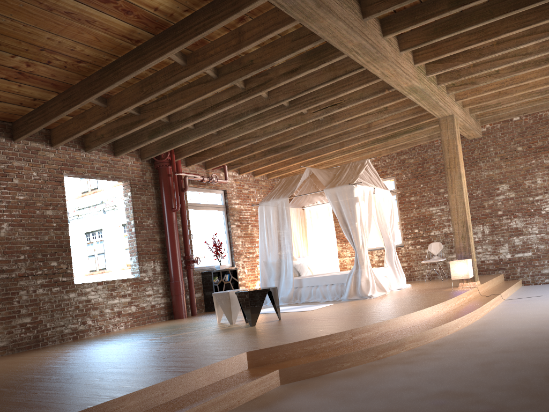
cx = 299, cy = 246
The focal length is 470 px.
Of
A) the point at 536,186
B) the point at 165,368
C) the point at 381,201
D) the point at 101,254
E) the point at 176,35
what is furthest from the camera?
the point at 101,254

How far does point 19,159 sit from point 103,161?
1.45m

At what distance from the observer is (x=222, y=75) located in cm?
637

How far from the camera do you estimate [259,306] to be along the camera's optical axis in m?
6.50

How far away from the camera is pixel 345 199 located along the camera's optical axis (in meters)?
8.76

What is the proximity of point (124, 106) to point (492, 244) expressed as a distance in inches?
324

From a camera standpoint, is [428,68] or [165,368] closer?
[165,368]

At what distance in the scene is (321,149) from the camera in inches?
430

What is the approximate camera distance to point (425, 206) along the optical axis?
1152cm

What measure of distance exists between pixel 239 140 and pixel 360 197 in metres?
2.61

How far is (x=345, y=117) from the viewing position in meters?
8.65

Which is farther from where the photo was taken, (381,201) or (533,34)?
(381,201)

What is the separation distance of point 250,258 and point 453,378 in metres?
8.05

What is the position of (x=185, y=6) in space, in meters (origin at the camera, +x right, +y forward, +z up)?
(-1.18, 4.91, 2.50)

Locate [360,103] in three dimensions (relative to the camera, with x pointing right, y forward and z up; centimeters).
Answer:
(111, 848, 257)

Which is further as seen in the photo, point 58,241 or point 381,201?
point 381,201

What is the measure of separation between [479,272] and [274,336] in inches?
282

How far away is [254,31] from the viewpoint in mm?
5345

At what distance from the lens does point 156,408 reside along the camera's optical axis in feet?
11.5

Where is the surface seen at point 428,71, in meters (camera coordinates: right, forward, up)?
(1.98, 7.23, 2.68)

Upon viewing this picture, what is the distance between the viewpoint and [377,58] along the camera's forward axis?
18.7ft

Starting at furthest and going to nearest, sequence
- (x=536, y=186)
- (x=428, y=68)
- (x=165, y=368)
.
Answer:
(x=536, y=186) → (x=428, y=68) → (x=165, y=368)

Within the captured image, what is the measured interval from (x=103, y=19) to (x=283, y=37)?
2.07 m
